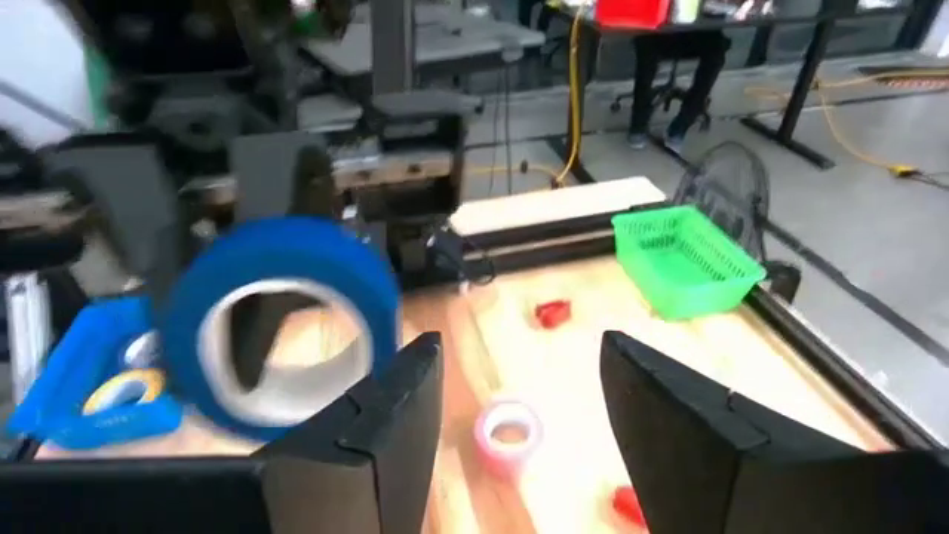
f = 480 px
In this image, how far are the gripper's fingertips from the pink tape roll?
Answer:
about 310mm
